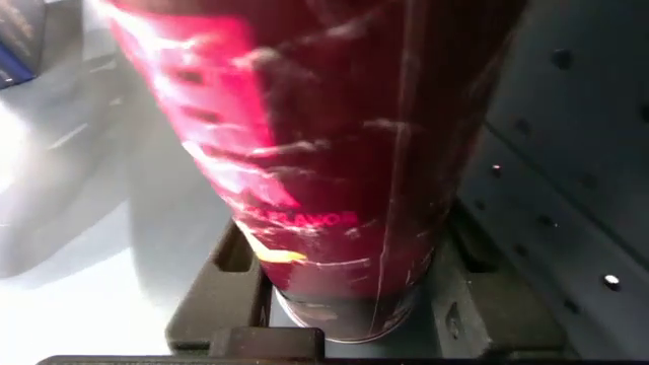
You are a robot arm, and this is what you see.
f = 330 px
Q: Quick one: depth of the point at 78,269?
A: The point at 78,269 appears at a camera distance of 17.6 cm.
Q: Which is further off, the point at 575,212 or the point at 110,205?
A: Looking at the point at 575,212 and the point at 110,205, the one further back is the point at 110,205.
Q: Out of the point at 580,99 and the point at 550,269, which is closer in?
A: The nearer to the camera, of the point at 580,99 and the point at 550,269, is the point at 580,99.
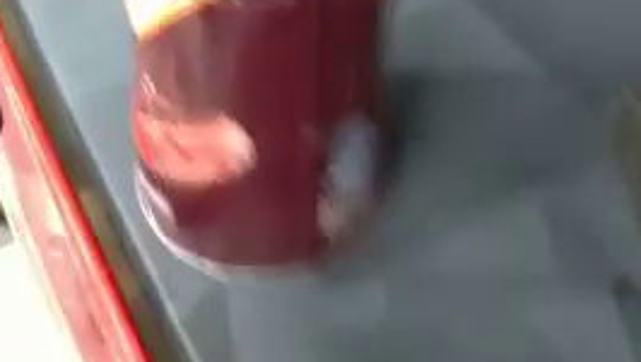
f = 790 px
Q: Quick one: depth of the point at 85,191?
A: The point at 85,191 appears at a camera distance of 21.6 cm.
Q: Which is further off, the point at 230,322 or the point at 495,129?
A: Looking at the point at 230,322 and the point at 495,129, the one further back is the point at 495,129.
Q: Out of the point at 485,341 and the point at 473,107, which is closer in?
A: The nearer to the camera, of the point at 485,341 and the point at 473,107, is the point at 485,341.
